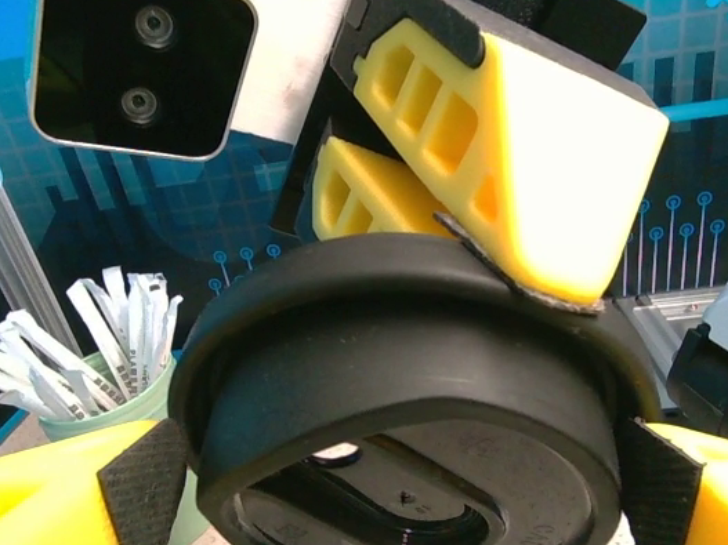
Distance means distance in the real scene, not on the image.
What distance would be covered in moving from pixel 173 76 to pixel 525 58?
0.273 feet

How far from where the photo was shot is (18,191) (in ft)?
2.293

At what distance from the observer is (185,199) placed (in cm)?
68.6

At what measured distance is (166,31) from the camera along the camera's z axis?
0.383ft

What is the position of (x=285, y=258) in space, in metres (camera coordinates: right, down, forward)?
(-0.012, -0.002, 0.081)

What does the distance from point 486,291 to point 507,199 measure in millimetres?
13

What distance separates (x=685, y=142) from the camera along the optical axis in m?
0.589

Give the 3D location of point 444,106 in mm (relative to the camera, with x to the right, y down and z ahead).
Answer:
(13, -26, 84)

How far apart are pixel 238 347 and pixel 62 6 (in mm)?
78

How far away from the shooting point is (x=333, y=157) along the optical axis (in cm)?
11.8

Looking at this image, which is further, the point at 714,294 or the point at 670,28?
the point at 714,294

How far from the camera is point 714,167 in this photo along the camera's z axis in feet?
1.963

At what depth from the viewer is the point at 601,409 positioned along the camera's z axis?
0.080 metres

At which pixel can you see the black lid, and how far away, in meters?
[406,380], 0.068 meters

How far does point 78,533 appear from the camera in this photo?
69 mm

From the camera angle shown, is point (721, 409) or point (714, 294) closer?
point (721, 409)

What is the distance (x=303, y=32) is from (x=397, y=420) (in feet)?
0.351

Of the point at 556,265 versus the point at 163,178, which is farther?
the point at 163,178
